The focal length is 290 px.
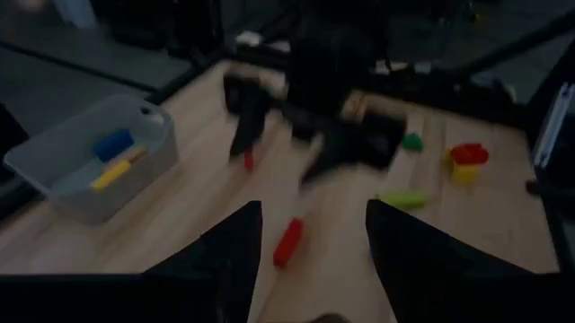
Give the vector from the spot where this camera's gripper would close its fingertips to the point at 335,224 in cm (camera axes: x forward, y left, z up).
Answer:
(31.6, -5.7, -6.9)

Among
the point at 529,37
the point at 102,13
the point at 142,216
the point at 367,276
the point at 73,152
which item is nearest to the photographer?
the point at 367,276

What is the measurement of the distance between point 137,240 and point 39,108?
2317 mm

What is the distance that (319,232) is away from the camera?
0.41 m

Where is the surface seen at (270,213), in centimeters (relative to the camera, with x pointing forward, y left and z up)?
(43.4, 2.8, -7.4)

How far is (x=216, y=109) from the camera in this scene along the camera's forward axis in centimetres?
61.7

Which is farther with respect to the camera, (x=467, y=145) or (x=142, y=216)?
(x=467, y=145)

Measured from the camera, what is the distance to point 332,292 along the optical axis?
1.169 ft

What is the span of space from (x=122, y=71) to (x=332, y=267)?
2.70 meters

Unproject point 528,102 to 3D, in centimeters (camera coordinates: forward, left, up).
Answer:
(58.7, -48.8, 12.6)

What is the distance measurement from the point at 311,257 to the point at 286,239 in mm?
45

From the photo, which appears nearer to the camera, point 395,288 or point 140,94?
point 395,288

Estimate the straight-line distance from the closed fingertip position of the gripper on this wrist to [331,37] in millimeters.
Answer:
198

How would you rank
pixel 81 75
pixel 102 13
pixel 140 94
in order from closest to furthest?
pixel 140 94, pixel 81 75, pixel 102 13

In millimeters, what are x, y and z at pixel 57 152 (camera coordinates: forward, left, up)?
(442, 357, 18)

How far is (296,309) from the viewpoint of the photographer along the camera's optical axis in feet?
1.12

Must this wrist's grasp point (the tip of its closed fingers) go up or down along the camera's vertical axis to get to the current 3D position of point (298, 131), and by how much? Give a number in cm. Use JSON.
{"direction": "up", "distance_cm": 5.2}

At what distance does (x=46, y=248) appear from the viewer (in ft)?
1.25

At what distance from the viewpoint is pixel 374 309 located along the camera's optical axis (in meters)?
0.34

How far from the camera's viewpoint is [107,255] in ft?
1.25

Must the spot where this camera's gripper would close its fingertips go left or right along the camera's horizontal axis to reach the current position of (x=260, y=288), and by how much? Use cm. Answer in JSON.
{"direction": "left", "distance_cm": 4.6}

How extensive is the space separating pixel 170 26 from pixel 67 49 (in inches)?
42.28

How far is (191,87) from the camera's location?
0.68 metres

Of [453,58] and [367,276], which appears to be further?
[453,58]

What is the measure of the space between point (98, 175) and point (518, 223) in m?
0.67

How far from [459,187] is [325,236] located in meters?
0.25

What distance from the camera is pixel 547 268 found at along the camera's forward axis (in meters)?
0.39
